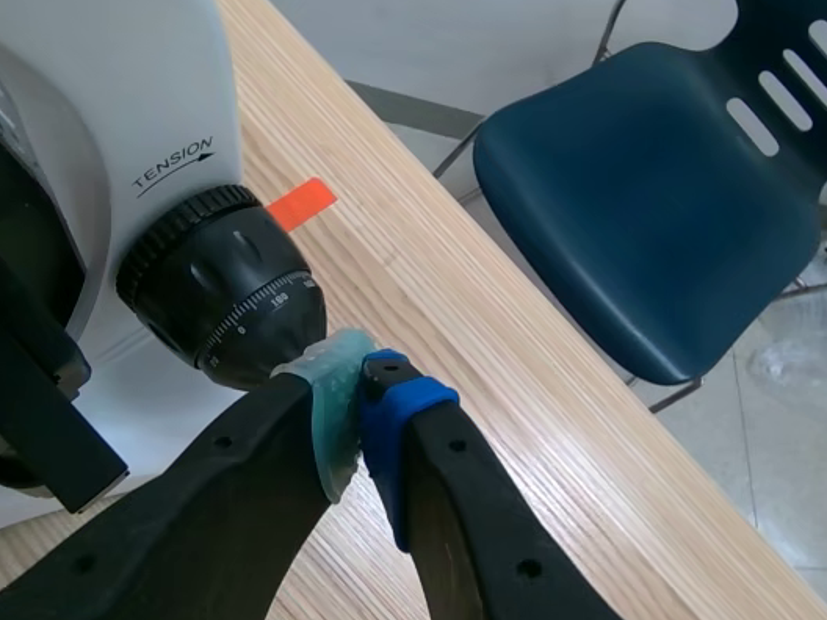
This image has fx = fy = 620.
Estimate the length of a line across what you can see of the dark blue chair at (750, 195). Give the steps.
Actual span ≈ 40.5 cm
Endpoints: (671, 46), (795, 278)
Apparent span = √((795 − 671)² + (278 − 46)²) = 263 px
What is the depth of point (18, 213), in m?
0.16
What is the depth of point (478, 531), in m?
0.07
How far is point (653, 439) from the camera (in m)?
0.38
